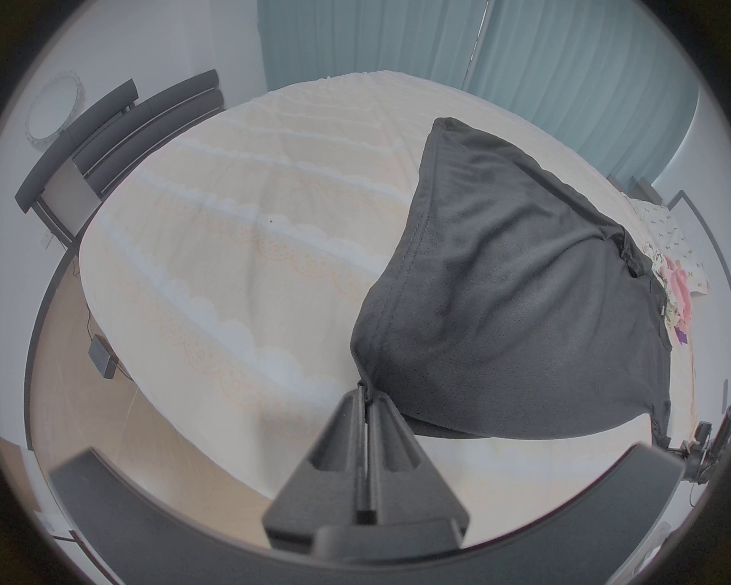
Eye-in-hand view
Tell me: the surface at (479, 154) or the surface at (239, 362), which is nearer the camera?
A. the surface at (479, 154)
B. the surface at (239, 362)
B
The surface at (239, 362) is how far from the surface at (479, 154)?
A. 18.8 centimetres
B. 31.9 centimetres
B
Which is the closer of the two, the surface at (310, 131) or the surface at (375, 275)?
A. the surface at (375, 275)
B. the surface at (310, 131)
A
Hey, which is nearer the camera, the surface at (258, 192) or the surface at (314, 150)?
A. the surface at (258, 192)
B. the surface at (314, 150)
A
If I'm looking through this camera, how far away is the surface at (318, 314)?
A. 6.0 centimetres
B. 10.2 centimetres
B
